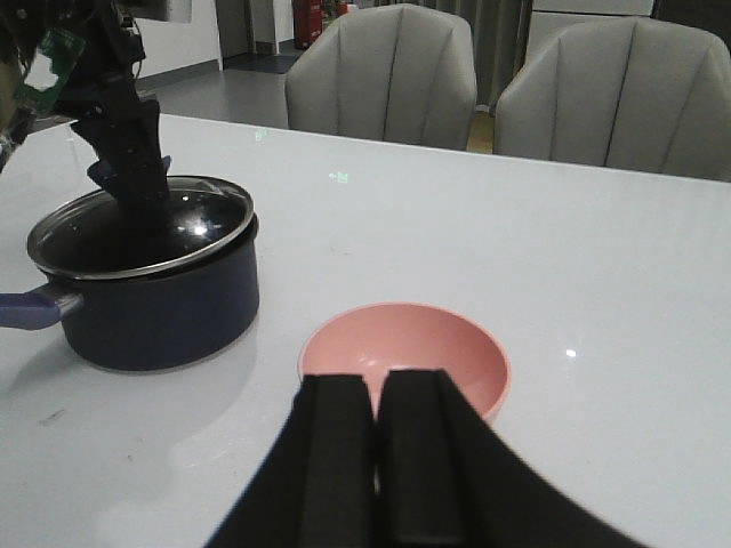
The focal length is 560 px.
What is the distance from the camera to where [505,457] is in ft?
0.274

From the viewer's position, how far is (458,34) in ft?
4.275

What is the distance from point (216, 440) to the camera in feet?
1.236

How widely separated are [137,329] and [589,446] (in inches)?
12.76

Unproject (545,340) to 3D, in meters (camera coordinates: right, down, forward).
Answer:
(0.154, 0.067, 0.475)

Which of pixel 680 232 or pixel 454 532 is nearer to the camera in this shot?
pixel 454 532

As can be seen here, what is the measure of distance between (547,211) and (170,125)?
2.284 ft

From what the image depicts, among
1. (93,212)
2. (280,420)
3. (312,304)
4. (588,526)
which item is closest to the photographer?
(588,526)

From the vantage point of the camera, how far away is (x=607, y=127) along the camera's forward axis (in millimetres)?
1221

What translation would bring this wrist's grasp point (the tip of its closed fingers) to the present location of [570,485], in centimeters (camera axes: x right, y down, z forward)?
(12.5, 10.6, 23.1)

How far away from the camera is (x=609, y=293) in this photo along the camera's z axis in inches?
21.33

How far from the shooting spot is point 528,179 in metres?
0.810

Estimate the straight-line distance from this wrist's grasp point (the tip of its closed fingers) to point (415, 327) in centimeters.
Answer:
30.2

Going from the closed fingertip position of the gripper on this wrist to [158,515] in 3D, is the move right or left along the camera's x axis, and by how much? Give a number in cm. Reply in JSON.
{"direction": "left", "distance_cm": 12.0}

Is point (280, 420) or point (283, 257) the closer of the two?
point (280, 420)

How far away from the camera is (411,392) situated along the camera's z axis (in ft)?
0.332

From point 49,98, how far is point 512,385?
0.363m

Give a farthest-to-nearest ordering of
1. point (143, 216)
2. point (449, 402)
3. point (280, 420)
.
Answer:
point (143, 216)
point (280, 420)
point (449, 402)

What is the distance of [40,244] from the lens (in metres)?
0.423

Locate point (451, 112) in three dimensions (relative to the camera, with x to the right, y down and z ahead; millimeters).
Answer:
(203, -336, 1276)

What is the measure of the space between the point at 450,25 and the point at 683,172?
0.602m

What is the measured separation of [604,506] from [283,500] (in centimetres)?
32.3

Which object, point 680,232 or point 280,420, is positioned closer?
point 280,420

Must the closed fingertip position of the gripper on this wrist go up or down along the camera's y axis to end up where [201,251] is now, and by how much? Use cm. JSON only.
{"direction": "up", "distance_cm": 3.9}

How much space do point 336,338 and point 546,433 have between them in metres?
0.157

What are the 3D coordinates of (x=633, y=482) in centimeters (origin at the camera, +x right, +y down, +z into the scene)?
(16.7, 13.7, 35.0)

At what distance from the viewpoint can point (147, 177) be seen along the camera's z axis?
1.347ft
